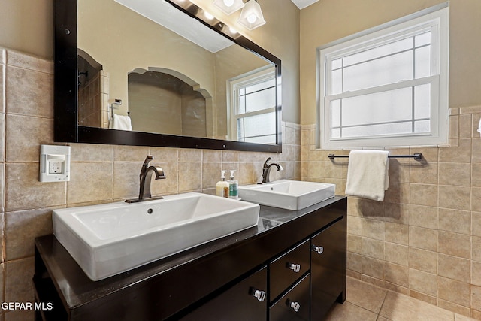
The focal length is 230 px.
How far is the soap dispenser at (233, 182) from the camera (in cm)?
125.6
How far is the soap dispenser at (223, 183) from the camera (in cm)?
122.5
